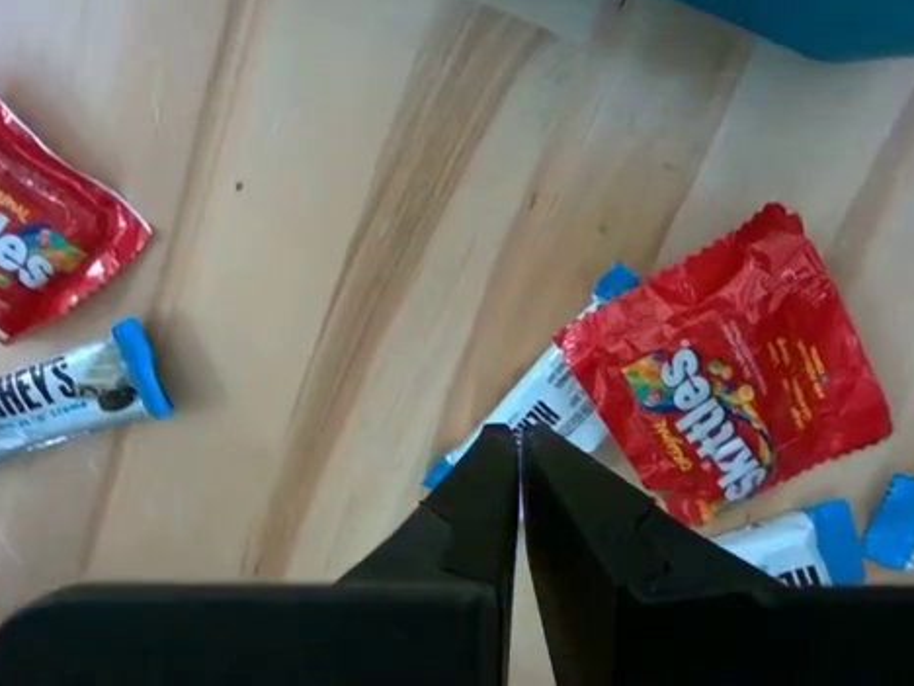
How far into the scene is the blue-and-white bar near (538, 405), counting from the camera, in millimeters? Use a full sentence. From where the picture was taken, the blue-and-white bar near (538, 405) is about 189 millimeters away.
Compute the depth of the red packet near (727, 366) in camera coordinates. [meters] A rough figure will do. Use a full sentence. The distance between the lens and the red packet near (727, 366) is 0.17 meters.
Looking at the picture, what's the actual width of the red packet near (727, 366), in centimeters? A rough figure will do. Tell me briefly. For the red packet near (727, 366), the width is 7 centimeters.
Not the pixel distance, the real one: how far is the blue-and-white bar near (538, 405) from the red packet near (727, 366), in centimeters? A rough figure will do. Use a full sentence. In the real scene, the blue-and-white bar near (538, 405) and the red packet near (727, 366) are separated by 5 centimeters, point to point.
